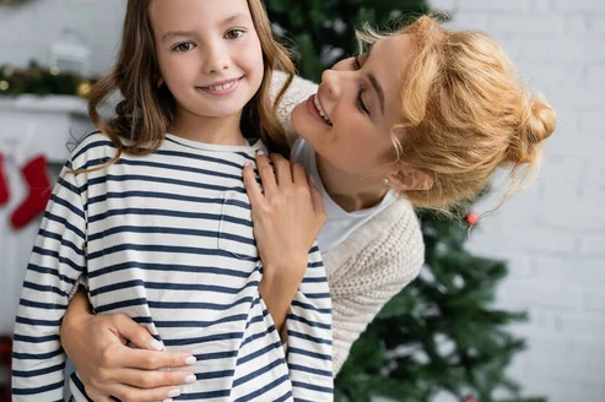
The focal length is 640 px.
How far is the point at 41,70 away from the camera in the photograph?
2092 mm

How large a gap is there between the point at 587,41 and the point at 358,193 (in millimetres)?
1491

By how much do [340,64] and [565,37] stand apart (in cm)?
147

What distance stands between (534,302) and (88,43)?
2025 millimetres

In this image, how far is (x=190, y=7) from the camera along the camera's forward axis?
945 mm

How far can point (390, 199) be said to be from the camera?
1.29 meters

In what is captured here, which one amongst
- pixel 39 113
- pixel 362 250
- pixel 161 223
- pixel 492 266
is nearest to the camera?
pixel 161 223

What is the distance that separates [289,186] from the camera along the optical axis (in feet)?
3.64

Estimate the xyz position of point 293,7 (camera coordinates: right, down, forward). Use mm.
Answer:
(-21, -477, 1570)

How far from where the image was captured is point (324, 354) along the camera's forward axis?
3.55 feet

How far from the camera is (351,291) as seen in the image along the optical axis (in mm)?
1292

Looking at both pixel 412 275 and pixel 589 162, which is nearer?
pixel 412 275

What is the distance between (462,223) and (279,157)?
43 cm

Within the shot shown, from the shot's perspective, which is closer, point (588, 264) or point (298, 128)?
point (298, 128)

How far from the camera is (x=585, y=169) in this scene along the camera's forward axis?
231 centimetres

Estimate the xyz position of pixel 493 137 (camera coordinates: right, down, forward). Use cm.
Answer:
(31, -10, 102)

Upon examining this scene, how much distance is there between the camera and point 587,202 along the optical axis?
7.62 feet

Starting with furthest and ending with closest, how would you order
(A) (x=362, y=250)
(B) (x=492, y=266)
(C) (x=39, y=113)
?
(C) (x=39, y=113) > (B) (x=492, y=266) > (A) (x=362, y=250)

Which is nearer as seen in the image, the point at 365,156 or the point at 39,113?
the point at 365,156

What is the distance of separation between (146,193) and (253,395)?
0.36 metres

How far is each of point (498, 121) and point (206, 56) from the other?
0.47 m

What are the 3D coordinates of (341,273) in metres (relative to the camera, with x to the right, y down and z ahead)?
(0.08, 0.15, 1.29)

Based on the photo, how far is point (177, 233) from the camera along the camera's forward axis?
3.25 ft
